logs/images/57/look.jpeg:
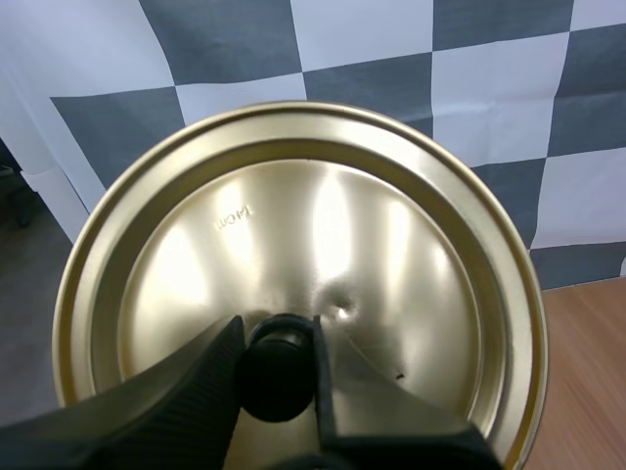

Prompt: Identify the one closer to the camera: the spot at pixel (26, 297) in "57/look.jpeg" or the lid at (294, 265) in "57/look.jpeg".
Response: The lid at (294, 265) in "57/look.jpeg" is in front.

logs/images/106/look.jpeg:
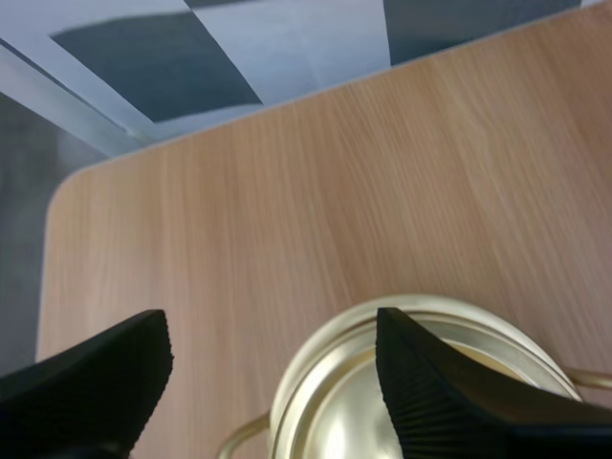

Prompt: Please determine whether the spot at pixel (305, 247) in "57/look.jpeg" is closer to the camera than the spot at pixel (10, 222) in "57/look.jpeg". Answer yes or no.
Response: Yes.

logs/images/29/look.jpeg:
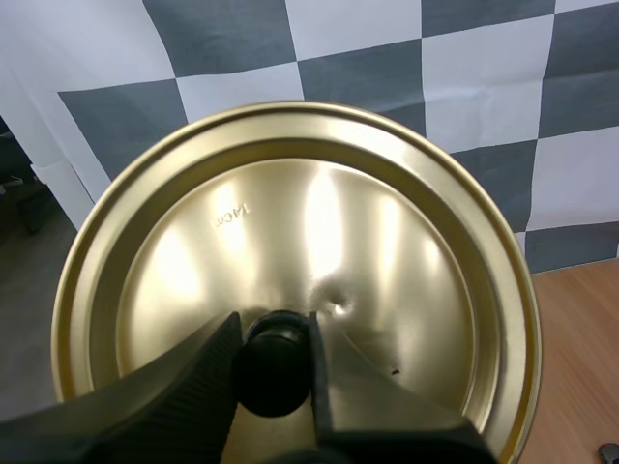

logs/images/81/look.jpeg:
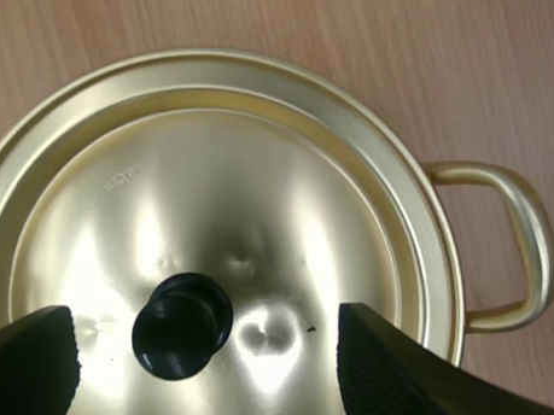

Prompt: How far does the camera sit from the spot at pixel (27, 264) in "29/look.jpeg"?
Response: 223 cm from the camera.

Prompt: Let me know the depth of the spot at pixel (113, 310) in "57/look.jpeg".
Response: Somewhere near 15 cm.

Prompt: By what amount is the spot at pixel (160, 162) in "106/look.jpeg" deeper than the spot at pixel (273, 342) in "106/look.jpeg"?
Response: It's 8 cm farther away.

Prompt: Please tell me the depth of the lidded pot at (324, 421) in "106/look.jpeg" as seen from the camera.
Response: It's roughly 22 cm from the lens.

